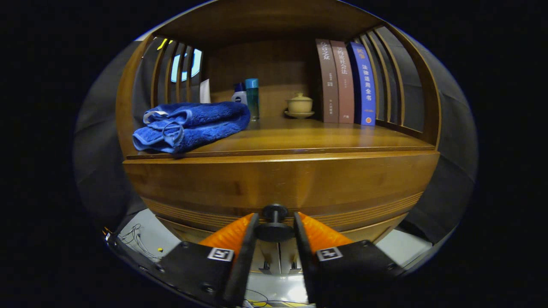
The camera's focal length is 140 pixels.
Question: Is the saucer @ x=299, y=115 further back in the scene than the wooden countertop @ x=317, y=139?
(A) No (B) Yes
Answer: B

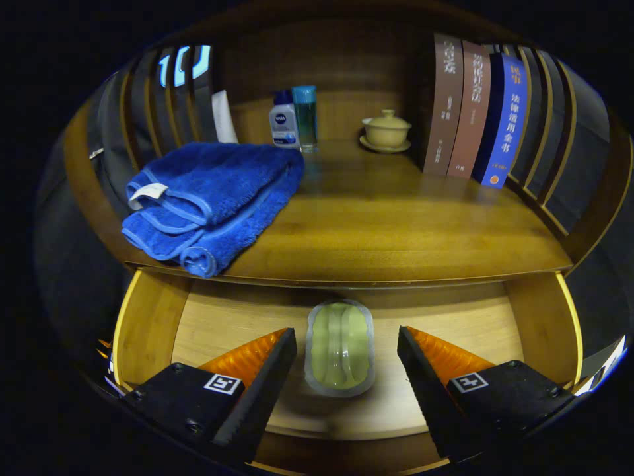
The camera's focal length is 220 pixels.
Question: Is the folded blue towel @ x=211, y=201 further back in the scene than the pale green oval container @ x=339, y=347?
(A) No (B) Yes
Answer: A

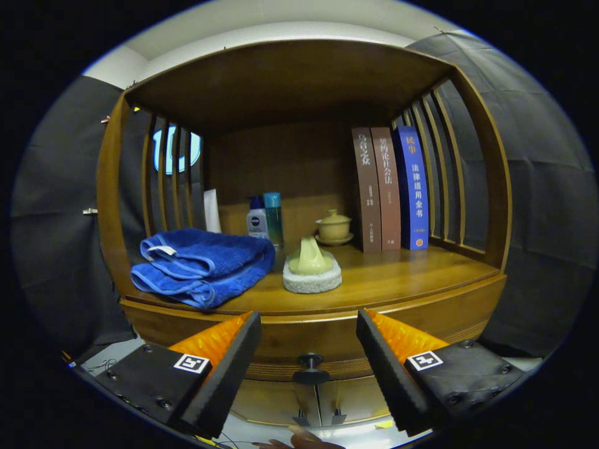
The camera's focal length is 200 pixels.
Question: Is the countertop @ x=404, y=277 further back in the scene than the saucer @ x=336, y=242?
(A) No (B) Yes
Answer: A

